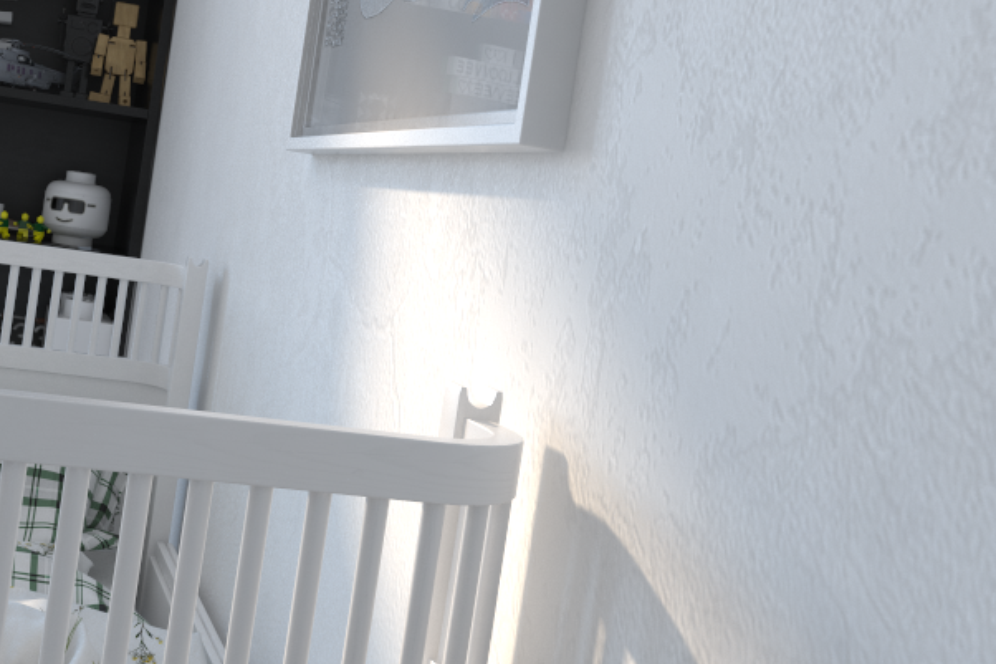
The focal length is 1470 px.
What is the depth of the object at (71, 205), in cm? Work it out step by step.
Opposite edges: (77, 170), (77, 249)
Real span ≈ 16.7 cm
Span in the image = 249 - 170 = 79 px
Distance = focal length · real span / span in the image = 1470 · 16.7 / 79 = 310.7 cm
